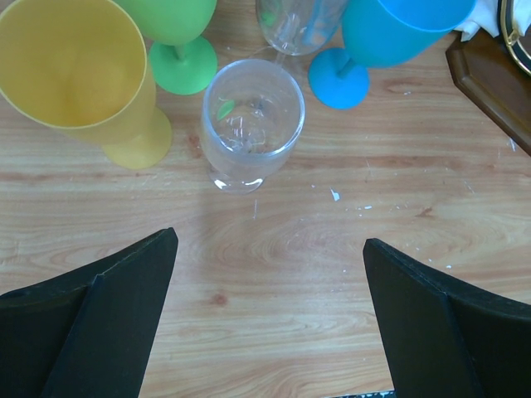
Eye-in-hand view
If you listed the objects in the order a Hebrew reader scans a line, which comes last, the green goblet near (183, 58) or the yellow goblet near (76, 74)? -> the yellow goblet
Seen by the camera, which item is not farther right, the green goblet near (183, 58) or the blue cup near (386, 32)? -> the green goblet
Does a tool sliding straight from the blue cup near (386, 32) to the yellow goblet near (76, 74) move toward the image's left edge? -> yes
